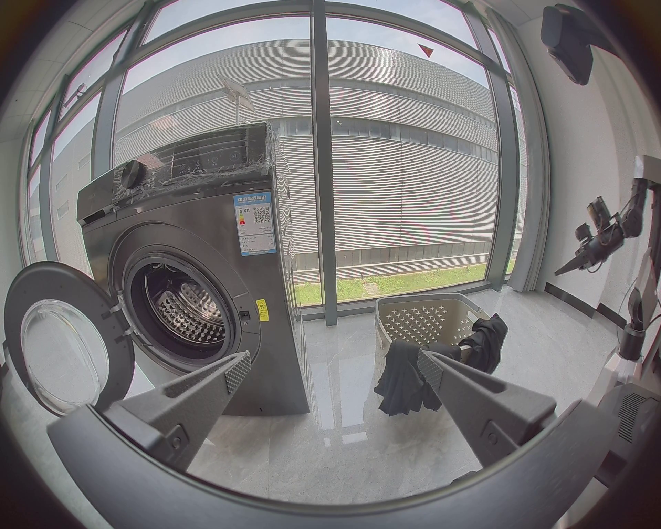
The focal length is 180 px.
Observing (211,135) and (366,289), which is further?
(366,289)

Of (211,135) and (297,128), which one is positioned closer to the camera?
(211,135)

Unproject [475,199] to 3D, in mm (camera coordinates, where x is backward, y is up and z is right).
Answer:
(-1052, 482, 1073)

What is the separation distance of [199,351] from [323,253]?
25.43 inches

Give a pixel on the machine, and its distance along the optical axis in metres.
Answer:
[206, 262], 0.313 metres

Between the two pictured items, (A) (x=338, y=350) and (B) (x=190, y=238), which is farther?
(A) (x=338, y=350)

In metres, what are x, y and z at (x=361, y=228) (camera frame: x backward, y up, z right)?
(-1.011, 0.207, 0.181)

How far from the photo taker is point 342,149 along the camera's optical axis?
0.849 meters

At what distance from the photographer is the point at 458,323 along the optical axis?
599 millimetres

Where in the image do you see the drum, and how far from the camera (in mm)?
(182, 313), 496 mm

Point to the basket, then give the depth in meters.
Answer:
(427, 319), 0.648 meters

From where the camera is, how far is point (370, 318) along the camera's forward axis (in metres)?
1.072

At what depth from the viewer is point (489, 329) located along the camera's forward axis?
37.7 centimetres

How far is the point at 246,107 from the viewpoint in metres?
0.678

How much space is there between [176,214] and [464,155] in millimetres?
1533

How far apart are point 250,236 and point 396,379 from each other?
1.521ft

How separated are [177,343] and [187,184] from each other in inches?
18.33

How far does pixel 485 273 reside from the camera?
51.36 inches

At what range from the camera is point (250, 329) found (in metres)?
0.373

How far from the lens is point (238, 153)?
0.820ft
